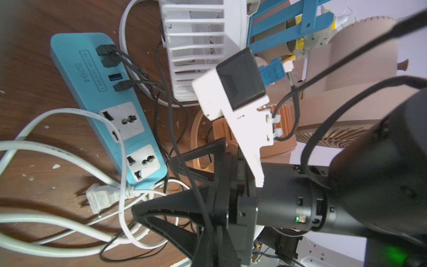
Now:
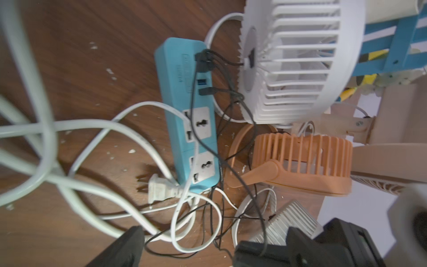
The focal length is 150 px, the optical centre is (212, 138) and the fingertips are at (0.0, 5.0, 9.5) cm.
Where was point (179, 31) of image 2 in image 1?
[77, 25]
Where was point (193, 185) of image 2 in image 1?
[138, 182]
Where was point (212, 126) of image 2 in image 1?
[142, 120]
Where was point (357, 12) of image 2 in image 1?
out of view
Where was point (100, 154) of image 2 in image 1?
[13, 178]
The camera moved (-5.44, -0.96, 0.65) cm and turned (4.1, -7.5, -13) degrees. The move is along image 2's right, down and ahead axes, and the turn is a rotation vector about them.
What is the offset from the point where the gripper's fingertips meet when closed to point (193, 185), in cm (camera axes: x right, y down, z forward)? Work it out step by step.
Same point in image 1: (138, 182)
Lens distortion: small
Corrected for the turn = (138, 182) rotated by (-4.1, 7.5, 13) degrees = (151, 176)
Shift in x = 151 - 193 = -42 px
Pixels from centre = 151 - 212 = -61 px
Depth = (focal length * move right - pixels from centre * move ahead) / shift = (150 * (-5.44) - (-61) * 0.65) / (-42) = (-816 - (-39.65)) / (-42) = -776.35 / (-42) = 18.5 cm
Right of the camera: about -2.4 cm
Down from the camera: about 5.4 cm
Offset = (right, down, depth) - fingertips = (-2.4, 5.4, 18.5) - (0.0, 5.0, 9.5) = (-2.4, 0.4, 9.0) cm
Between the fingers? no
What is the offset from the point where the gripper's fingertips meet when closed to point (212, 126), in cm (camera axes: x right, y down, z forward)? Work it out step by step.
Same point in image 1: (142, 120)
Lens distortion: small
Corrected for the turn = (142, 120) rotated by (-4.1, 7.5, 13) degrees = (169, 119)
Shift in x = 169 - 212 = -43 px
Pixels from centre = 169 - 212 = -43 px
Depth = (focal length * move right - pixels from centre * move ahead) / shift = (150 * (-5.44) - (-43) * 0.65) / (-43) = (-816 - (-27.95)) / (-43) = -788.05 / (-43) = 18.3 cm
Right of the camera: about -0.1 cm
Down from the camera: about -1.3 cm
Offset = (right, down, depth) - fingertips = (-0.1, -1.3, 18.3) - (0.0, 5.0, 9.5) = (-0.1, -6.3, 8.8) cm
Between the fingers? no
